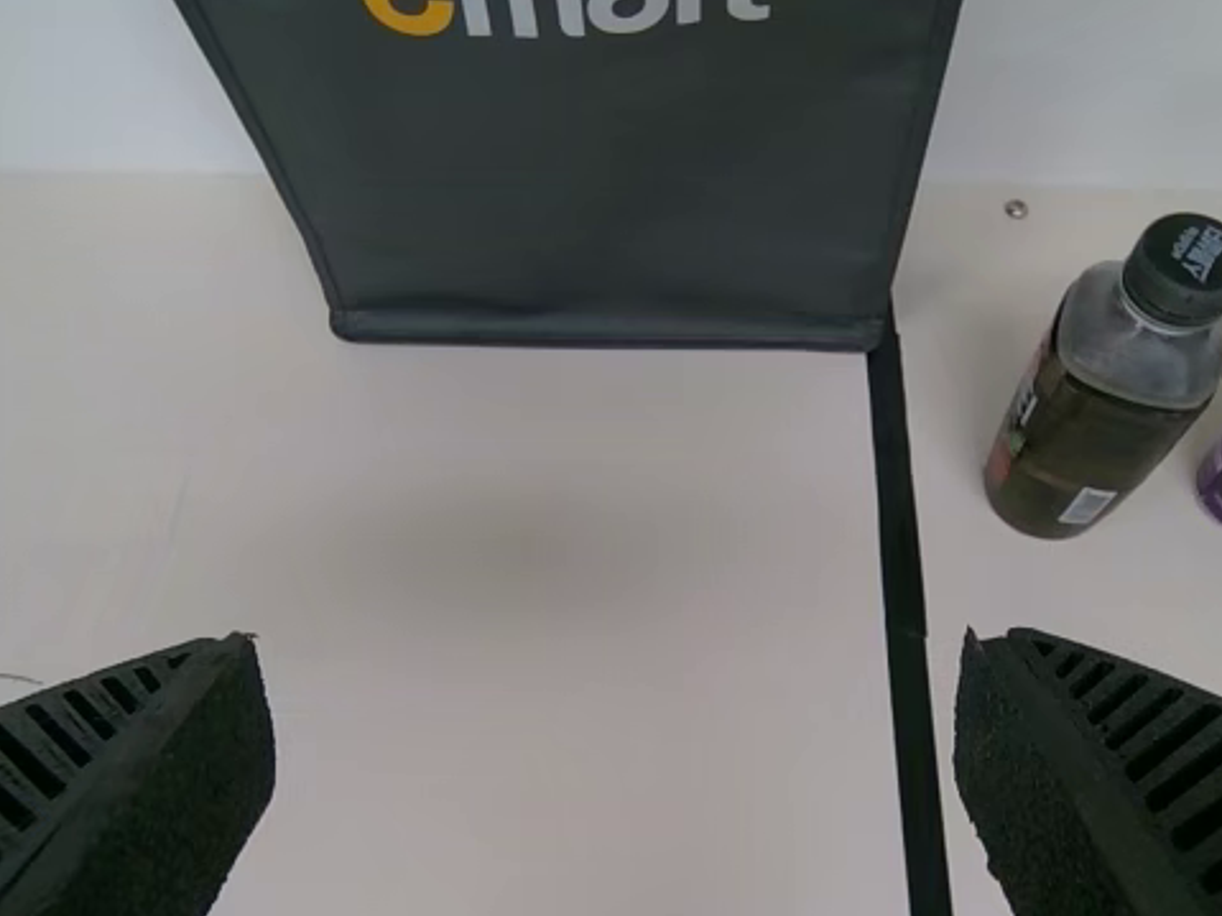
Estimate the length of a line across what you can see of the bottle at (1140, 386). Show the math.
Physical size ≈ 6.5 cm
Edges: (1046, 340), (1197, 415)
Apparent size = √((1197 - 1046)² + (415 - 340)²) = 169 px
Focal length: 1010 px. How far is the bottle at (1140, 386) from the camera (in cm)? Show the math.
Depth = focal length × physical size / apparent size = 1010 × 6.5 / 169 = 38.8 cm
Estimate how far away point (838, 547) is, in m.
0.493
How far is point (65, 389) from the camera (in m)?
0.528
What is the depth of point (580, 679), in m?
0.462
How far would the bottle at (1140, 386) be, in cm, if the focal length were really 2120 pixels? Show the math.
Depth = focal length × physical size / apparent size = 2120 × 6.5 / 169 = 81.5 cm
